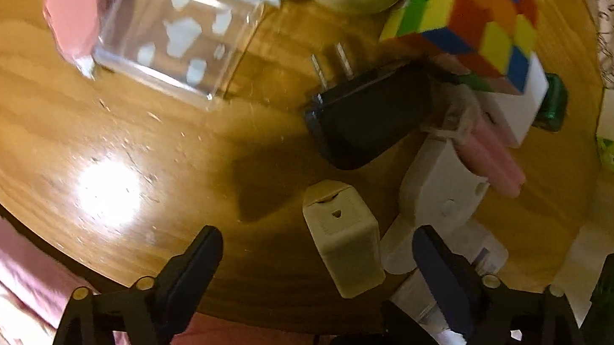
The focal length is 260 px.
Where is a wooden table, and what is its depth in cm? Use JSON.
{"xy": [103, 137], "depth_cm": 10.8}
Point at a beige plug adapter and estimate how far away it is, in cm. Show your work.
Location: (343, 239)
Edge pixels: (317, 249), (376, 220)
Apparent size = √((376 − 317)² + (249 − 220)²) = 66 px
Real size ≈ 2.7 cm
Distance = focal length × real size ÷ apparent size = 260 × 2.7 ÷ 66 = 10.6 cm
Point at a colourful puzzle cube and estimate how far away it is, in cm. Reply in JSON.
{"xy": [467, 10], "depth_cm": 7.8}
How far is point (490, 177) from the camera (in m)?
0.153
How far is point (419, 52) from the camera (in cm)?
11.4
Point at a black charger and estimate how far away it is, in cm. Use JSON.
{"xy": [369, 115], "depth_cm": 11.6}
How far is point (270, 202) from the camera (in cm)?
13.9
